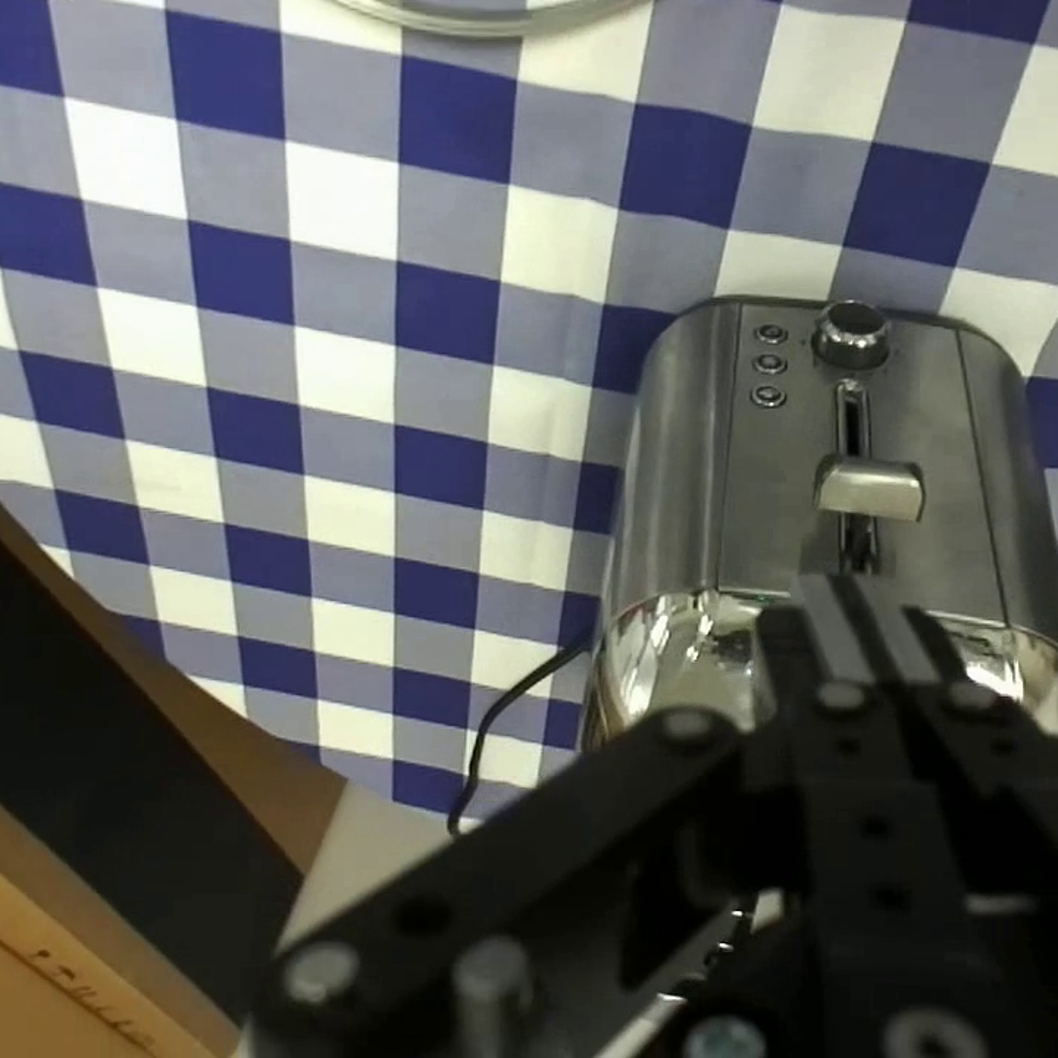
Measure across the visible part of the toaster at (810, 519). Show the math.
Real size ~ 13.7 cm
Edges: (615, 524), (1050, 513)
Size in the image = sqrt((1050 - 615)**2 + (524 - 513)**2) = 435 px
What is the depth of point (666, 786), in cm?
11.1
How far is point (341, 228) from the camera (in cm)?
43.7
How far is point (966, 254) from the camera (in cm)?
40.3
